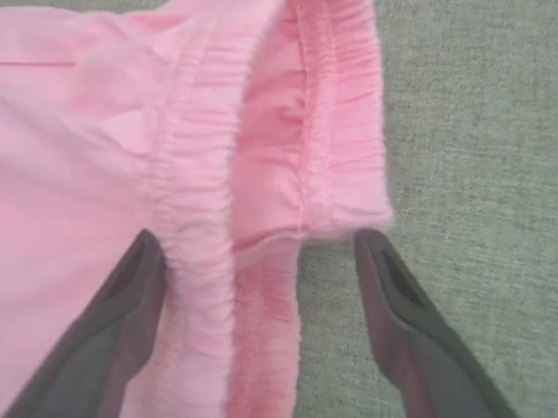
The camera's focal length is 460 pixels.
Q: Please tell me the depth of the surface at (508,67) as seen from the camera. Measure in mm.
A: It's roughly 138 mm from the lens.
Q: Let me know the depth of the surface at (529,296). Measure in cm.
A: I'd estimate 12.4 cm.
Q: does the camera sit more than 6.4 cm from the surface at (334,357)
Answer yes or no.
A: yes
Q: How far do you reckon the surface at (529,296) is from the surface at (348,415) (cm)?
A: Close to 5.7 cm.
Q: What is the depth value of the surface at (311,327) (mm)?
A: About 137 mm from the camera.
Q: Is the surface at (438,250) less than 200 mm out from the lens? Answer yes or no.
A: yes
